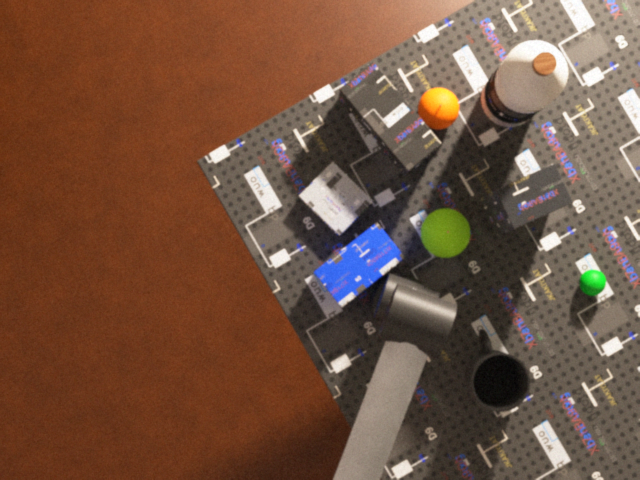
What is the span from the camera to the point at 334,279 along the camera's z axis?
1.861 metres

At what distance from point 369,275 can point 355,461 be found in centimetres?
40.4

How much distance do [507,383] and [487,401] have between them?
4.1 cm

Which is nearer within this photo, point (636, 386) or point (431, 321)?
point (431, 321)

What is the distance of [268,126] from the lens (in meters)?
1.942

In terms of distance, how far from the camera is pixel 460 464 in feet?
6.310

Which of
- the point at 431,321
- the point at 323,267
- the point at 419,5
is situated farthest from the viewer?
the point at 419,5

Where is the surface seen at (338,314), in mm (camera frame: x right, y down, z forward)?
(28, 114, 1932)

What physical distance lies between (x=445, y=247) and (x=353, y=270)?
141 mm

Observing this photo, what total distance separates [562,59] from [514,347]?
467 mm

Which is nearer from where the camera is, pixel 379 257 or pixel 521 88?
pixel 521 88

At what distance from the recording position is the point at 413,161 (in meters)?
1.852

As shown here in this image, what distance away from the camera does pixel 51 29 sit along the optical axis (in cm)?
282.8

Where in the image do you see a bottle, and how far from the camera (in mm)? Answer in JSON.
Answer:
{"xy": [524, 83], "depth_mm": 1680}

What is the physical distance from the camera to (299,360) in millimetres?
2800

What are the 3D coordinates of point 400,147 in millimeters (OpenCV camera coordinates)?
(118, -135, 1852)

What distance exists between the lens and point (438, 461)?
75.73 inches

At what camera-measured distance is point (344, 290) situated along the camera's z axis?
6.104 ft
